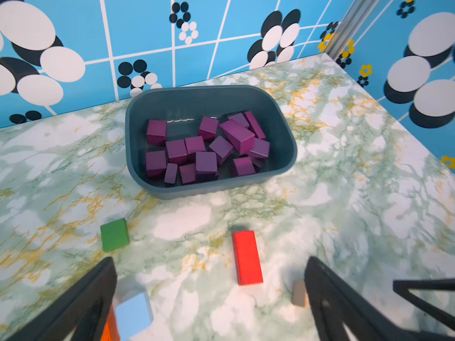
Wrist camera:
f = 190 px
A person stands opposite the camera, facing it. Is 'reach right from the red bar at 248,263' the right advice for getting the green block at 115,239?
1. yes 2. no
1.
If the wrist camera were remounted upside down, on which side of the red bar would the gripper show up in its photos, right or left?
1. right 2. left
1.
